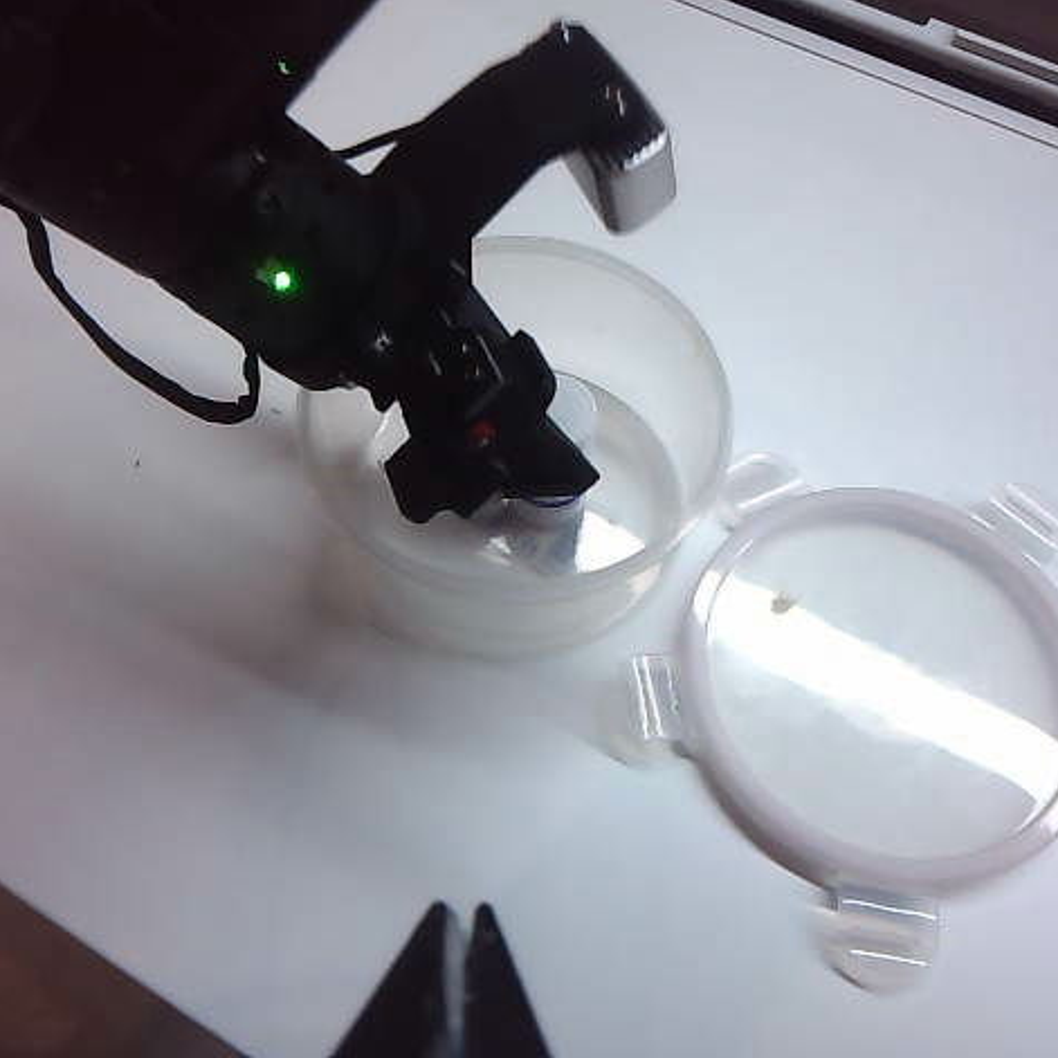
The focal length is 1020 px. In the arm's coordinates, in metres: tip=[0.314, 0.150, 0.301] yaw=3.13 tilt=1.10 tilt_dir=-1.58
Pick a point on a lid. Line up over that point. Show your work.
Lid: at (883, 686)
Spot straight below the gripper: below the picture
Offset right in the picture ≈ 0.133 m
Offset up in the picture ≈ 0.133 m
Picture right, in the arm's axes = (cos(yaw), sin(yaw)) = (cos(3.13), sin(3.13)) = (-1.000, 0.012)
Picture up, in the arm's axes = (-sin(yaw), cos(yaw)) = (-0.012, -1.000)
Move = offset right × picture right + offset up × picture up = 0.133 × (-1.000, 0.012) + 0.133 × (-0.012, -1.000) = (-0.135, -0.131) m
Goal = tip + move = (0.314, 0.150) + (-0.135, -0.131) = (0.179, 0.019) m
Length of the move = √((-0.135)² + (-0.131)²) = 0.188 m
Lined up already (within 0.02 m)? 0.188 ≥ 0.02, so no
